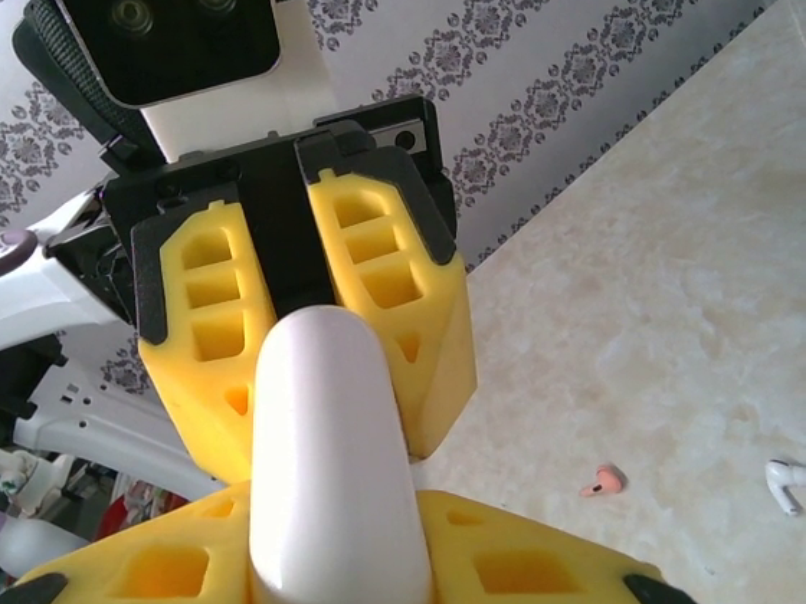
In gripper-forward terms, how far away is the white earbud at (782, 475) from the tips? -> 194 mm or so.
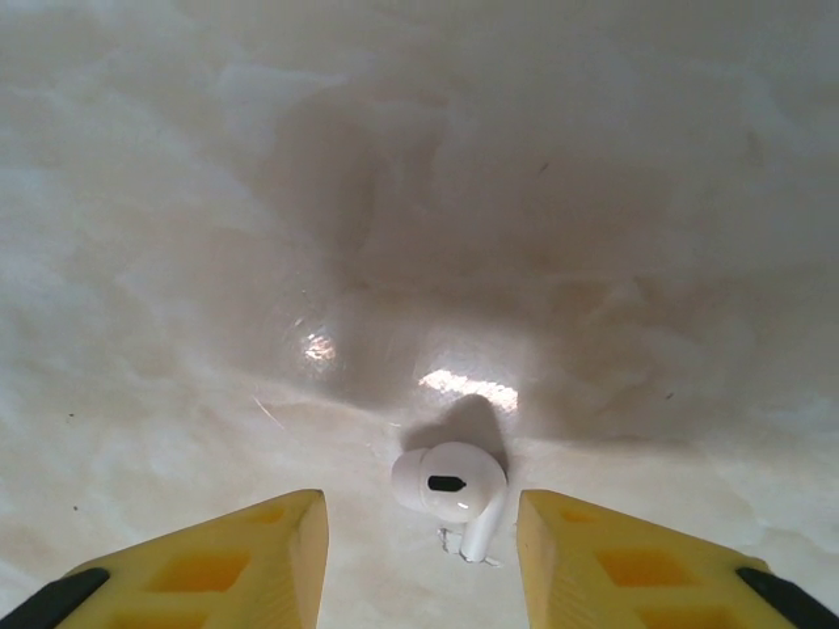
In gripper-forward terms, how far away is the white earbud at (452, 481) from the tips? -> 10 mm or so.
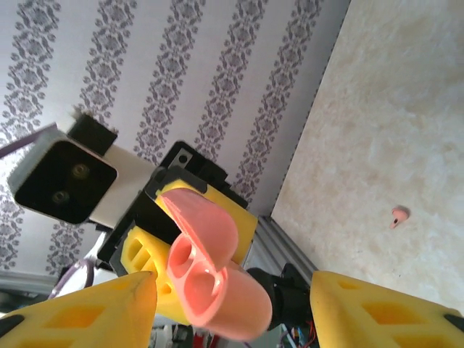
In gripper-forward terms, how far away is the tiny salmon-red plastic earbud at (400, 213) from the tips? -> 254 mm or so.
